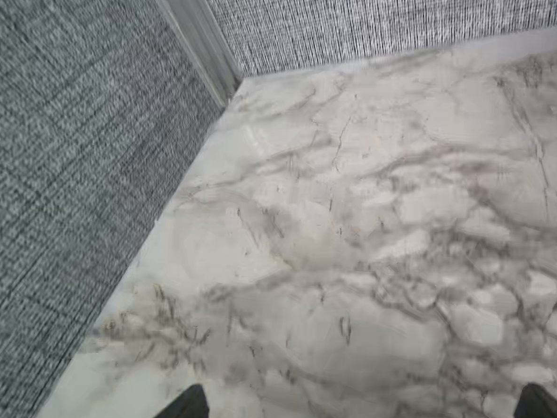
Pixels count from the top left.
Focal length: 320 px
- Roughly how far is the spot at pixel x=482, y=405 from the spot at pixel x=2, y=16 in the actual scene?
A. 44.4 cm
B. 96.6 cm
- A
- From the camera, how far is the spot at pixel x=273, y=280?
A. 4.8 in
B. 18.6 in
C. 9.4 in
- C
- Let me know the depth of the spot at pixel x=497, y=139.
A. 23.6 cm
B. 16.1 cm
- A
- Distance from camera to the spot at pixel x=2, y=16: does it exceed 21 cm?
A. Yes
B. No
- A
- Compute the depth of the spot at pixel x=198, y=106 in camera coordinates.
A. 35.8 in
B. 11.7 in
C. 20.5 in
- C
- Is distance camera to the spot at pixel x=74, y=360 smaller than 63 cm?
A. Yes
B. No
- A
